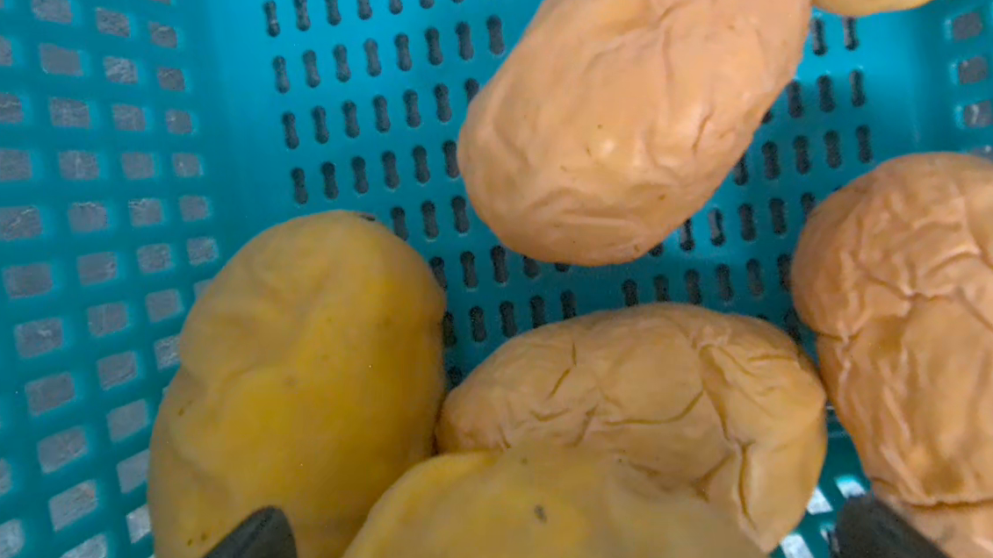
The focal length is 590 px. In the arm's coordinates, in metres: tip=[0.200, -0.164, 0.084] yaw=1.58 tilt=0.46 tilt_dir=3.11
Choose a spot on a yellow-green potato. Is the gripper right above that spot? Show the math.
Yellow-green potato: at (302, 397)
Going straight down, the gripper lands at: (557, 540)
Offset right in the picture ≈ -0.049 m
Offset up in the picture ≈ 0.016 m
Picture right, in the arm's axes = (cos(yaw), sin(yaw)) = (cos(1.58), sin(1.58)) = (-0.009, 1.000)
Picture up, in the arm's axes = (-sin(yaw), cos(yaw)) = (-1.000, -0.009)
Move = offset right × picture right + offset up × picture up = -0.049 × (-0.009, 1.000) + 0.016 × (-1.000, -0.009) = (-0.016, -0.049) m
New position = tip + move = (0.200, -0.164) + (-0.016, -0.049) = (0.184, -0.213) m
Distance to move = √((-0.016)² + (-0.049)²) = 0.052 m
Lined up (within 0.02 m)? 0.052 ≥ 0.02, so no
